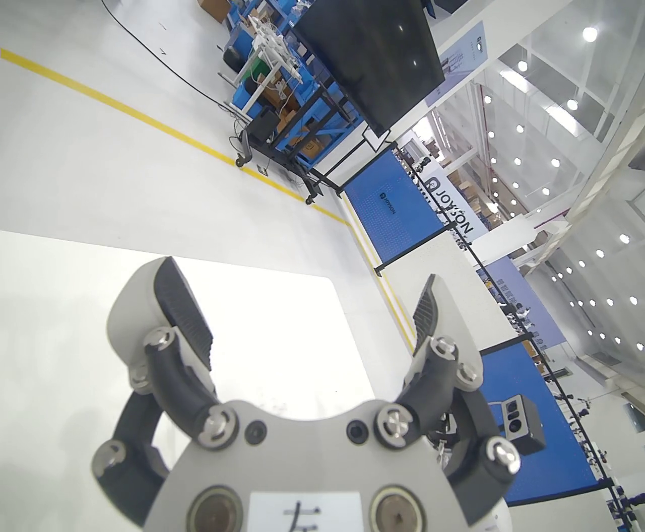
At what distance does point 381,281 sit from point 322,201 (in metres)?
1.440

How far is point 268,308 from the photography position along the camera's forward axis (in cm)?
57.1

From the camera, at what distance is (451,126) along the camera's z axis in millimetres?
6673

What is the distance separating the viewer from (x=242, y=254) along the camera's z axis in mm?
1631

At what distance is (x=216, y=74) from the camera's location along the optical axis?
113.22 inches

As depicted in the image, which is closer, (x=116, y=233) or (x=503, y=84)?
(x=116, y=233)

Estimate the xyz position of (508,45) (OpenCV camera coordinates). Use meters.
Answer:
(2.320, -2.642, 2.568)

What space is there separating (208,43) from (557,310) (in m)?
10.259

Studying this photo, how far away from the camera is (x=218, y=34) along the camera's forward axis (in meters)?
3.842

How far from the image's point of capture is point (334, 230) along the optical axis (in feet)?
10.246

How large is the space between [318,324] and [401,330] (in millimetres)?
2801

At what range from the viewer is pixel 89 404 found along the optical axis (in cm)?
26.7

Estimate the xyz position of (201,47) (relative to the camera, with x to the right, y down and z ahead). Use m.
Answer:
(-1.471, -2.871, 2.964)

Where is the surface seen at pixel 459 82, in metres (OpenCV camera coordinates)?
(1.871, -2.364, 2.921)

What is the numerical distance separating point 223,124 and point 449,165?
7094 millimetres

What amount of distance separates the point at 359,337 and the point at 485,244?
5990 mm

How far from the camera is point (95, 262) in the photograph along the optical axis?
34.3cm

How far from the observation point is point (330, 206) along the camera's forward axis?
3473 millimetres

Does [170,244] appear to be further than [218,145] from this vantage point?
No

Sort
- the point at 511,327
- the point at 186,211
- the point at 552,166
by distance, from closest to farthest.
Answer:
1. the point at 186,211
2. the point at 511,327
3. the point at 552,166

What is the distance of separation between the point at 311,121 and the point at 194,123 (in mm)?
1393

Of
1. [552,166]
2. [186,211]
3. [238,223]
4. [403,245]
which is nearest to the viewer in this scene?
[186,211]

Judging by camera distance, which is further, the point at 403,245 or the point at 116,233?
the point at 403,245
